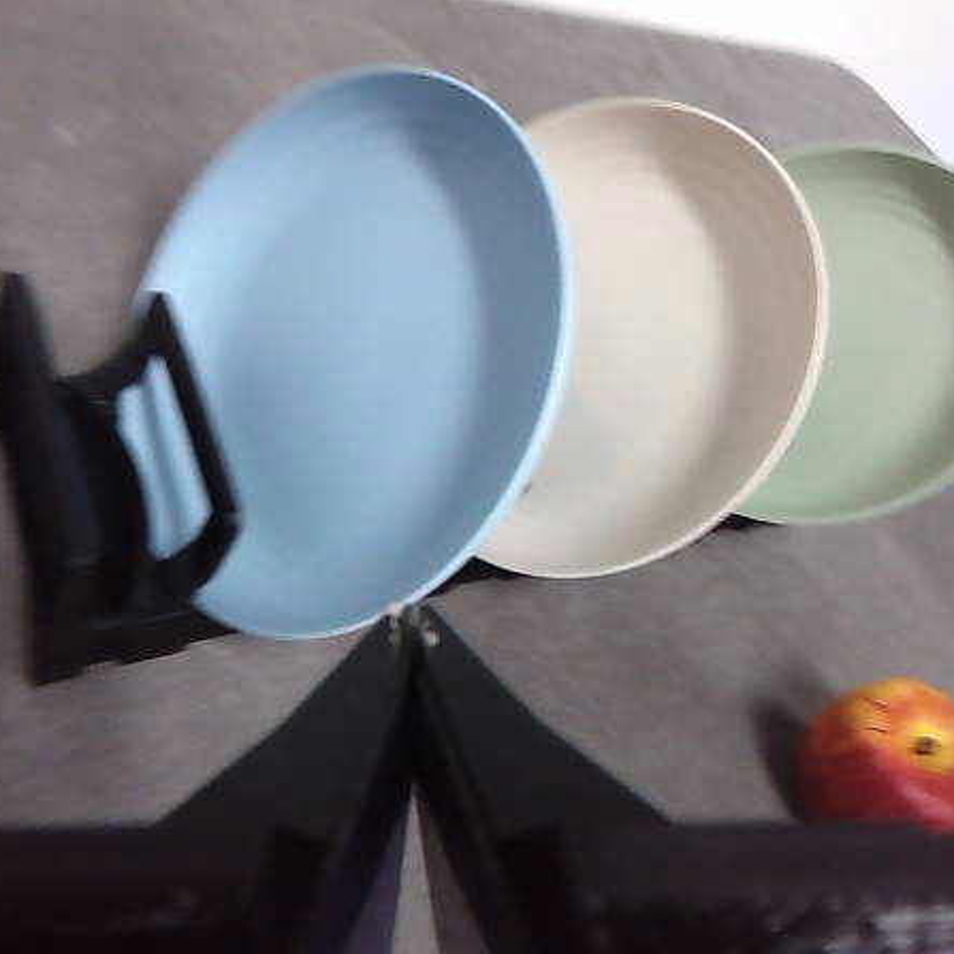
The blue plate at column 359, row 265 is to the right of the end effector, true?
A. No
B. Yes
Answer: A
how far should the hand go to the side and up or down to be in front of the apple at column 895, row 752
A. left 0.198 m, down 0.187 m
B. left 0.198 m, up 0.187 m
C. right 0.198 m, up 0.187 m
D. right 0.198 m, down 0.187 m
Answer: D
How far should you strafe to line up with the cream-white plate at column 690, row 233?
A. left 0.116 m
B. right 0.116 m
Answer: B
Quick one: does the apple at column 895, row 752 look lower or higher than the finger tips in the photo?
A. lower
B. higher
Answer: A
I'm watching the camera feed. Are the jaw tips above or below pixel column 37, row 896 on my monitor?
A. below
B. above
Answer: B
